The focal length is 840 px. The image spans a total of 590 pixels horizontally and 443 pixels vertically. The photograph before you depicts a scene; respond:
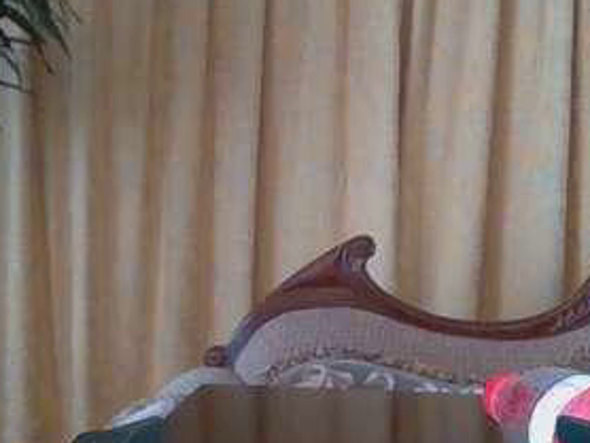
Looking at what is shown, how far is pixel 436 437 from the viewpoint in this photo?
547 mm

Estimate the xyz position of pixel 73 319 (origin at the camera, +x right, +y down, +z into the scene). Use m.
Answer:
(-0.617, 0.275, 2.353)

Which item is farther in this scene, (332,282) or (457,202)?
(457,202)

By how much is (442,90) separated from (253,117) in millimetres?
537

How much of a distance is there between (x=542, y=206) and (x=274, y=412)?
1.82 metres

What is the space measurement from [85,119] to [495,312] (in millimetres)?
1283

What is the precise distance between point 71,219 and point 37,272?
18.5 centimetres

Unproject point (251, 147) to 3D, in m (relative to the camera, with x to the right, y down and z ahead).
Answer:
(-0.117, -0.208, 2.367)

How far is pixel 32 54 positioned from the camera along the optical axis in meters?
2.40

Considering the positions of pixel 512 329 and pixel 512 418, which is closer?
pixel 512 418

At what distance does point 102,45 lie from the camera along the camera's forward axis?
239.3cm

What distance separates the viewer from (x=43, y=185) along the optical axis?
2417mm

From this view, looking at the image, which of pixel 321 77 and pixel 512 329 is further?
pixel 321 77

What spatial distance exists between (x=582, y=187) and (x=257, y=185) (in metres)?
0.90

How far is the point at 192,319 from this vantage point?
2393mm

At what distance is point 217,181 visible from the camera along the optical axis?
237.8 centimetres

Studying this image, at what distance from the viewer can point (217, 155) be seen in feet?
7.81

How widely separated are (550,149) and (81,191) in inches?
51.82

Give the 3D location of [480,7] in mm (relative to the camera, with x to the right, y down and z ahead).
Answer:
(518, -593, 2302)

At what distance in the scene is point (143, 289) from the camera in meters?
2.41

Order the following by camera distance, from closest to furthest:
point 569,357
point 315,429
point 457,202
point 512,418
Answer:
point 512,418 → point 315,429 → point 569,357 → point 457,202

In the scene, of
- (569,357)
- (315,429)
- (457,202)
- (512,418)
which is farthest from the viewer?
(457,202)

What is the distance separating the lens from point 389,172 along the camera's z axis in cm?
230.5
